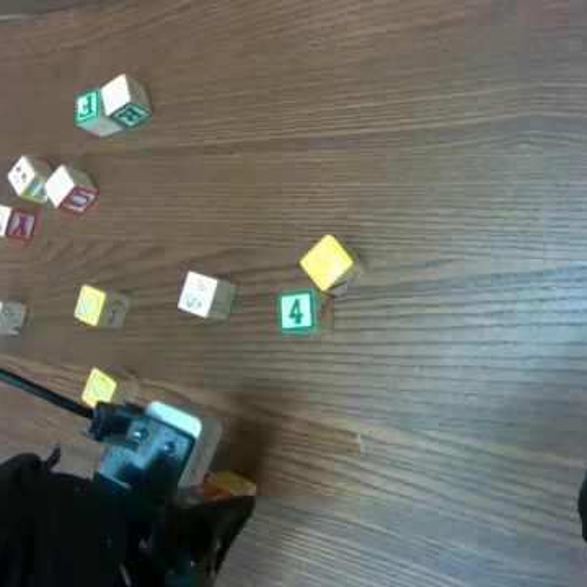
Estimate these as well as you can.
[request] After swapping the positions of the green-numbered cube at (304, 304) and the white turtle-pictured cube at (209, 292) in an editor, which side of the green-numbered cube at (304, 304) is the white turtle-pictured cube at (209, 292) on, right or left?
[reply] right
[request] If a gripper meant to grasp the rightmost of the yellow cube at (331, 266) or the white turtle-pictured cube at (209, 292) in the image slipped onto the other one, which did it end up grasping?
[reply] the white turtle-pictured cube
